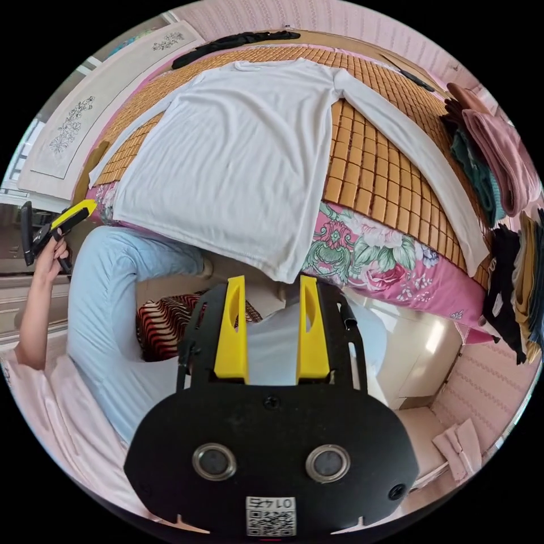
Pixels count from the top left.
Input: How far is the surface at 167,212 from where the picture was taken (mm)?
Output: About 242 millimetres.
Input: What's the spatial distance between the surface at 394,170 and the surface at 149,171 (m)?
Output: About 0.48 metres.
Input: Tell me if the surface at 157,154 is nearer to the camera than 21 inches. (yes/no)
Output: Yes
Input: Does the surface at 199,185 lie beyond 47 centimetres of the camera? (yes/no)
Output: No
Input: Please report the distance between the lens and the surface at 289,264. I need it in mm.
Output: Estimated at 226 millimetres.
